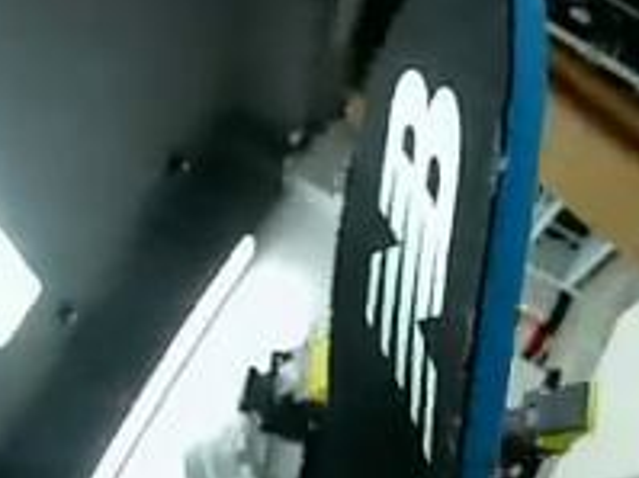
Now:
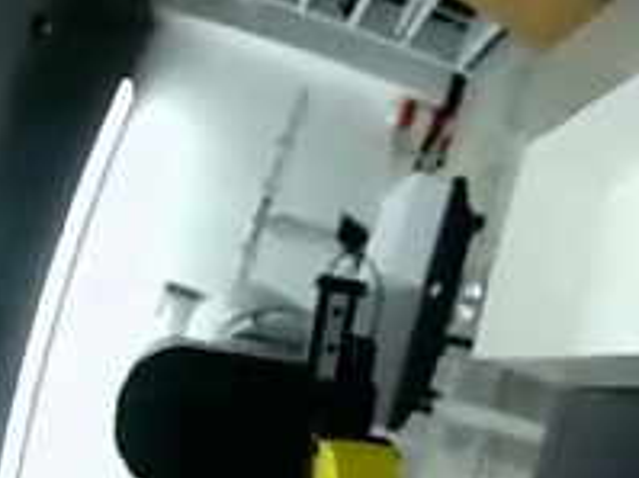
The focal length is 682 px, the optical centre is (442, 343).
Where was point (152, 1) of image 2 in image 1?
[285, 168]
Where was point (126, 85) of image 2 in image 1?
[248, 240]
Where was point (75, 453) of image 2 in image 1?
out of view
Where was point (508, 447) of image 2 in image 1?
out of view
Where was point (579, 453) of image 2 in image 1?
out of view
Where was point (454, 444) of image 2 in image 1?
out of view
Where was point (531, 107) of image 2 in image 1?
hidden
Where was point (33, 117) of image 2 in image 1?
[155, 247]
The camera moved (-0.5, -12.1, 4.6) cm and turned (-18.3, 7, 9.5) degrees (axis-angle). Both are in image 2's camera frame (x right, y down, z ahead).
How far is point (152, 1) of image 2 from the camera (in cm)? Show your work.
Same point in image 1: (285, 168)
Lens distortion: too large to triangulate
Depth ≈ 458.0 cm
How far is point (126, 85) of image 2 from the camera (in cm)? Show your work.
Same point in image 1: (248, 240)
Lens distortion: too large to triangulate
Depth ≈ 440.4 cm
